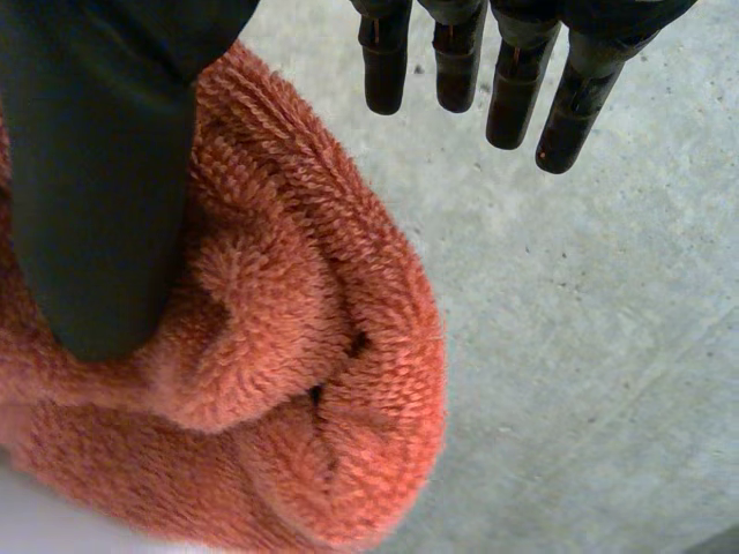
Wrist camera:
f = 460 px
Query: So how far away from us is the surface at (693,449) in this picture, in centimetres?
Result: 71.8 cm.
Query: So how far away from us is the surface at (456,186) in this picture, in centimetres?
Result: 50.9 cm.
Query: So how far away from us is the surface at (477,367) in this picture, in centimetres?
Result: 60.7 cm.
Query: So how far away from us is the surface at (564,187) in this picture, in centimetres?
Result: 52.5 cm.
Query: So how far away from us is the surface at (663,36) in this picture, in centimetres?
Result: 47.4 cm.
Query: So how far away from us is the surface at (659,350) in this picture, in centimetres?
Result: 63.3 cm.
